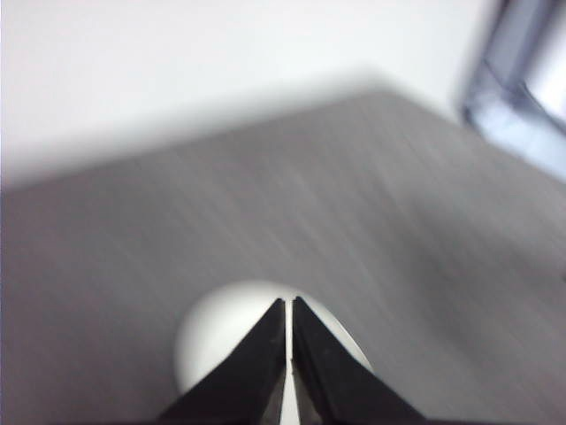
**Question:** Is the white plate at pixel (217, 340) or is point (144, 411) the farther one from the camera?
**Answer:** The white plate at pixel (217, 340)

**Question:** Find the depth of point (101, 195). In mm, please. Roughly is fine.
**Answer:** 653 mm

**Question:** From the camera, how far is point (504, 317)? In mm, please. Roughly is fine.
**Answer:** 581 mm

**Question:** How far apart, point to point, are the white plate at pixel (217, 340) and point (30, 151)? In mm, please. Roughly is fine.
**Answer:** 443 mm

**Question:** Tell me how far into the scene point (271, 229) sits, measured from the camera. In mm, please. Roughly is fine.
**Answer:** 650 mm

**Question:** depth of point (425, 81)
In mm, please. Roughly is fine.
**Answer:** 1195 mm

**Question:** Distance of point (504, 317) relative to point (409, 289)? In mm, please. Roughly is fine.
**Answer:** 137 mm

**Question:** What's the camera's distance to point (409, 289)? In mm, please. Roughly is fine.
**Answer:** 594 mm

